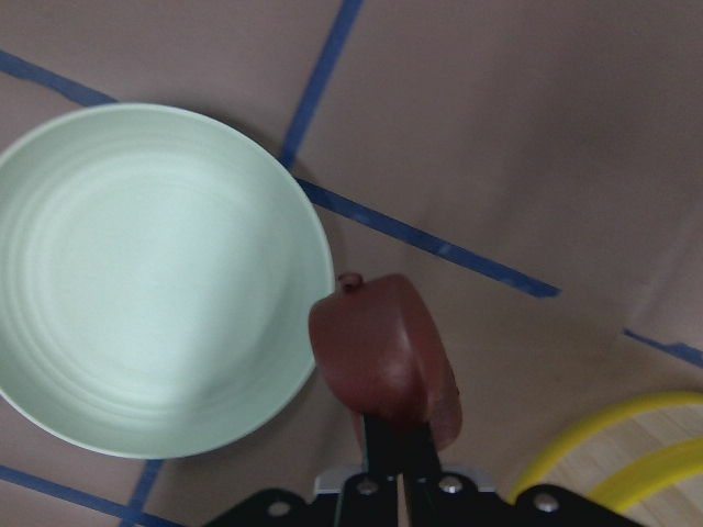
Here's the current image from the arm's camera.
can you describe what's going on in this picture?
a dark gripper is holding a reddish-brown object with a small nub on one end, right by the edge of a pale round plate. the plate is empty and sits on a brownish surface marked with strips of blue tape. something with a yellow rim is partly visible in the bottom right corner.
Estimate the distance between the camera and pixel (317, 298). No need to be exact. Don't use digits.
twenty-nine centimetres
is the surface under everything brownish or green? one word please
brownish
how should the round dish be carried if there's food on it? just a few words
keep it level
